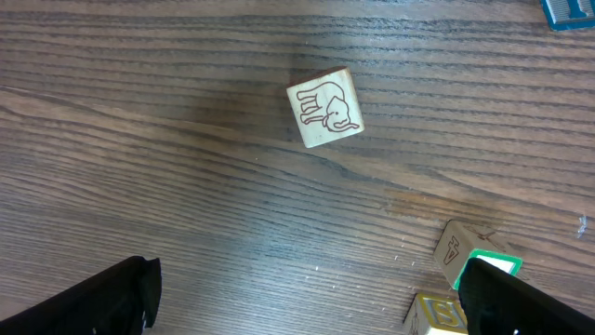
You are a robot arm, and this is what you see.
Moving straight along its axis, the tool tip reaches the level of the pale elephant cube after 6.6 cm.
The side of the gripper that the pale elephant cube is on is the right.
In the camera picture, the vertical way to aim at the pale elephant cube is up.
